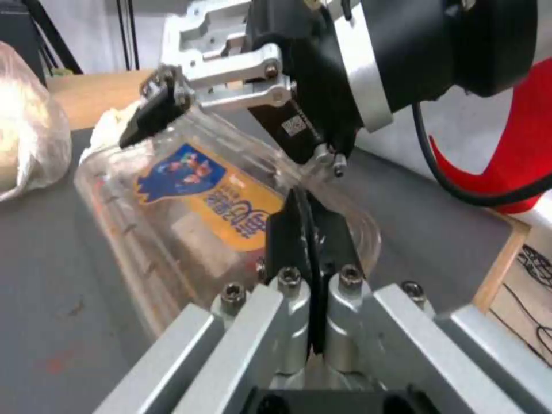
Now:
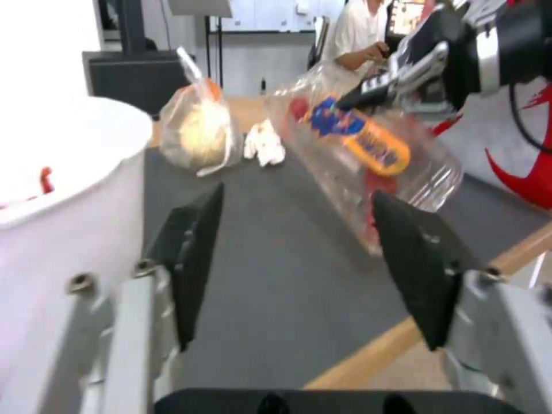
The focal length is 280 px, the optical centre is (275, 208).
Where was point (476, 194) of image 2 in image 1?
[421, 200]
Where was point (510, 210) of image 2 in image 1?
[464, 221]
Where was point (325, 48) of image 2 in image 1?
hidden
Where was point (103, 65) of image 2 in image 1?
out of view
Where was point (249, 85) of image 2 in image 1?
hidden
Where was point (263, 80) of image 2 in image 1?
hidden
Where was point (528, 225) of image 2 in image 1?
[489, 246]
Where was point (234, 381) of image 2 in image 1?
out of view
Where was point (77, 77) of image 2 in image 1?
out of view
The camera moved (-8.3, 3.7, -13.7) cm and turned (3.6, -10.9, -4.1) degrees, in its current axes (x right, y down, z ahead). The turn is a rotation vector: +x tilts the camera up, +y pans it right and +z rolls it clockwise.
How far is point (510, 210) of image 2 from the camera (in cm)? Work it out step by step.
Match in image 1: (464, 221)
Lens distortion: small
Without the rotation = (464, 221) rotated by (-3.6, 10.9, 4.1) degrees = (554, 261)
Shift in y = 261 - 210 = 51 px
Pixels from centre = 261 - 208 = 53 px
Depth = (focal length * move down - pixels from centre * move ahead) / shift = (280 * 3.7 - 53 * (-13.7)) / 51 = (1036 - (-726.1)) / 51 = 1762.1 / 51 = 34.6 cm
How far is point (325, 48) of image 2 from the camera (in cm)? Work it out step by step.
Match in image 1: hidden, so can't triangulate
Depth ~ 222.6 cm
